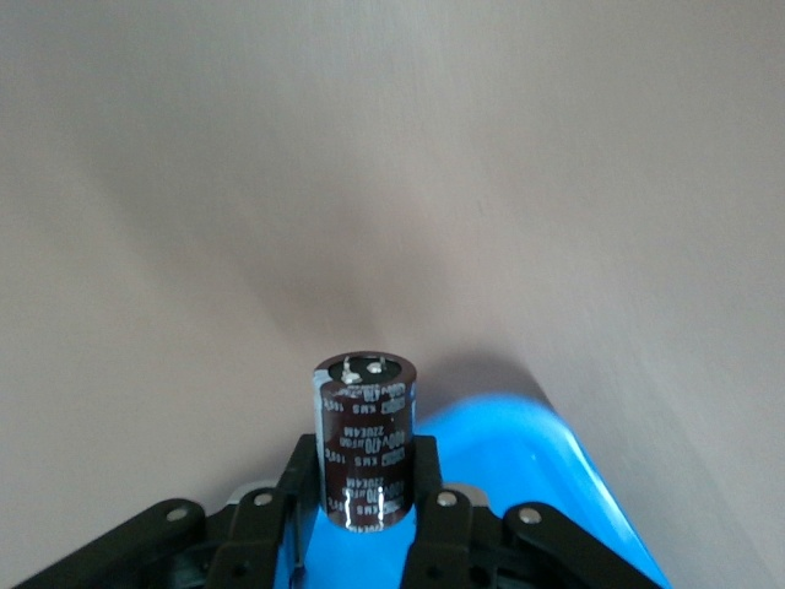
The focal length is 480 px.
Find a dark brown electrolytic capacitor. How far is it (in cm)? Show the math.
Position in the image: (363, 430)
Endpoints: (365, 351), (365, 531)
Apparent span = 531 − 351 = 180 px
Real span ≈ 5.3 cm
Depth = focal length × real span / apparent span = 480 × 5.3 / 180 = 14.1 cm
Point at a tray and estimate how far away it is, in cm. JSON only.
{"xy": [539, 480], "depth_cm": 23.1}
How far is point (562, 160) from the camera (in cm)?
20.6
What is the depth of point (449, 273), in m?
0.221
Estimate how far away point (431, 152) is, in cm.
21.2
